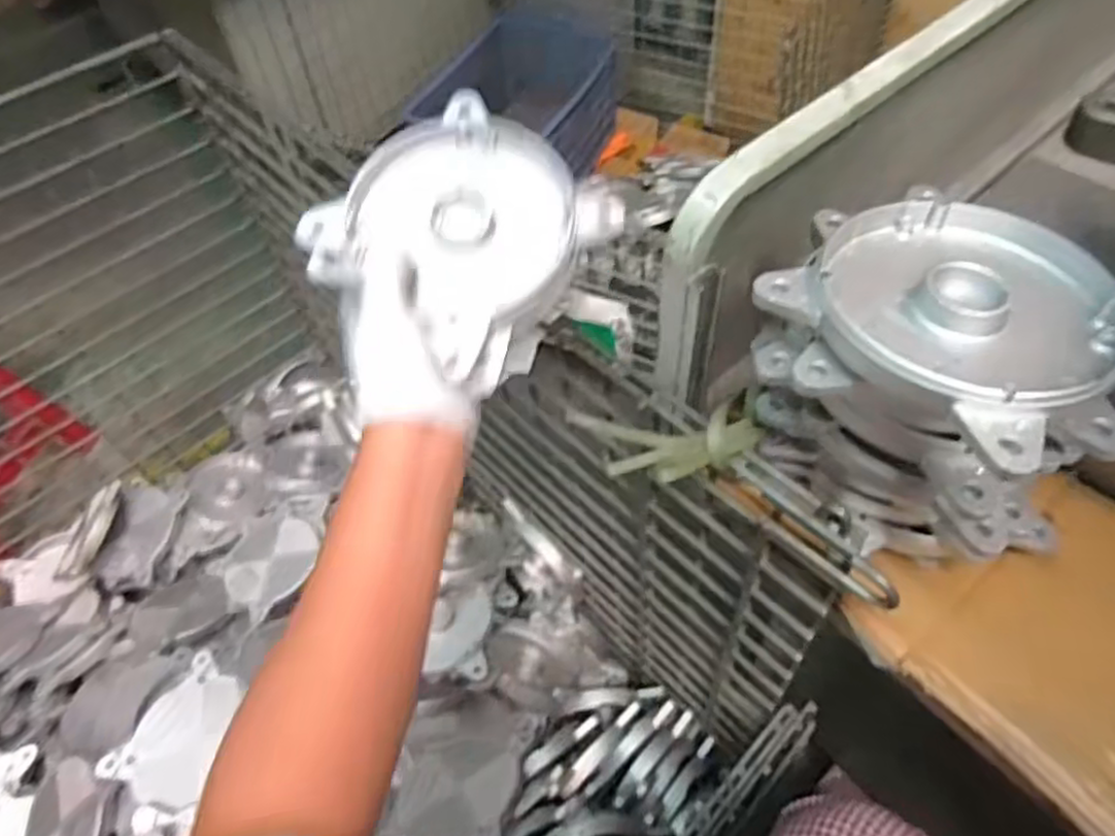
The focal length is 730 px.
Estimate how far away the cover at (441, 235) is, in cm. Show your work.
Endpoints: (359, 418), (609, 191)
Physical size ≈ 21.2 cm
Size in the image = √((609 − 359)² + (418 − 191)²) = 338 px
Distance from the camera = focal length × physical size ÷ size in the image = 730 × 21.2 ÷ 338 = 45.8 cm
